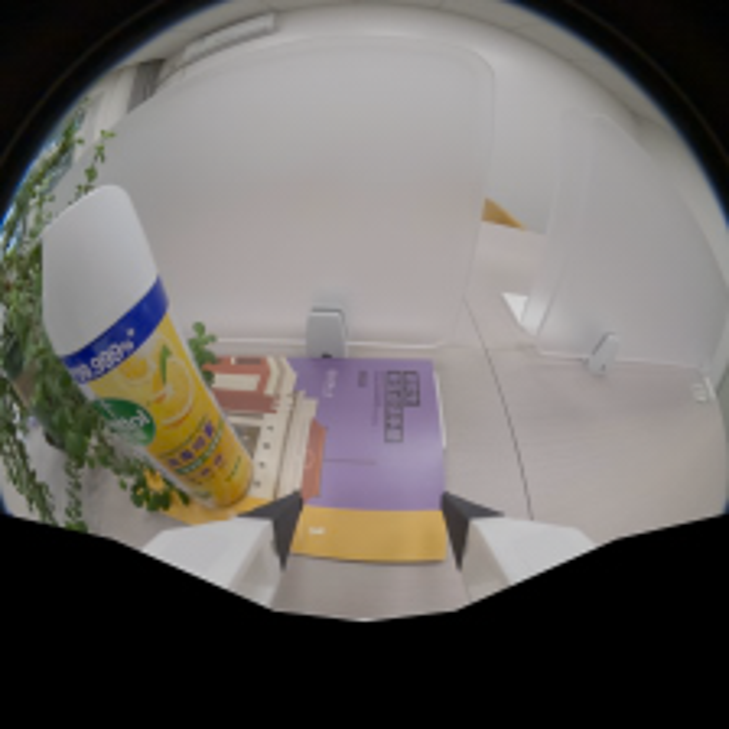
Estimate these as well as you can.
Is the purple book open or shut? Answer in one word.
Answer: Shut
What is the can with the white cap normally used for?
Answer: It is normally used for spraying its contents, such as a disinfectant or cleaner.
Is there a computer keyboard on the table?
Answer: No, there isn't one.
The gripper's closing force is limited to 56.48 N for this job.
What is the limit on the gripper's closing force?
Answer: The gripper's closing force is limited to 56.48 N.
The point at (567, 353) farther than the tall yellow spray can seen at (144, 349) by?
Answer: The point at (567, 353) is 204 mm farther back.
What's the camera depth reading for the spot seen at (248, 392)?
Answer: The camera is 252 mm from the spot seen at (248, 392).
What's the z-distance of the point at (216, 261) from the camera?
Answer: The depth is 231 mm.
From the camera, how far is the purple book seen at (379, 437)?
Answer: Depth: 220 mm.
